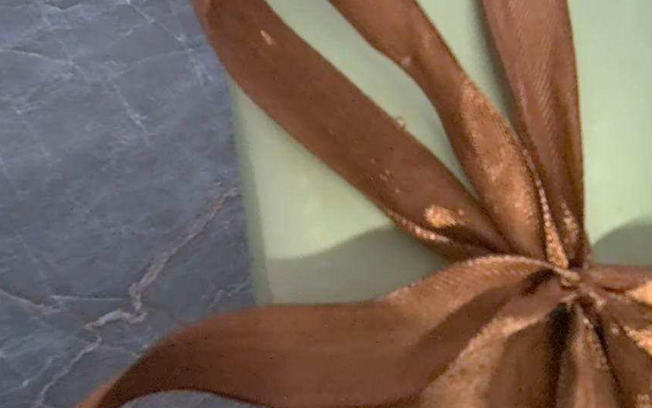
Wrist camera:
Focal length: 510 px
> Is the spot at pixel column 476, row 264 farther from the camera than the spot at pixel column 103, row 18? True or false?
False.
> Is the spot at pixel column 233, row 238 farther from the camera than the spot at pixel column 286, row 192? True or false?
True.
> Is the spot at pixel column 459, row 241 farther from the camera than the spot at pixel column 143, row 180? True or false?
False.
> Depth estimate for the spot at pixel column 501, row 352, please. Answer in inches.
3.4 in.
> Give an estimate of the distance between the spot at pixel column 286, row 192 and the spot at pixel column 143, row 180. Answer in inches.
3.0 in.
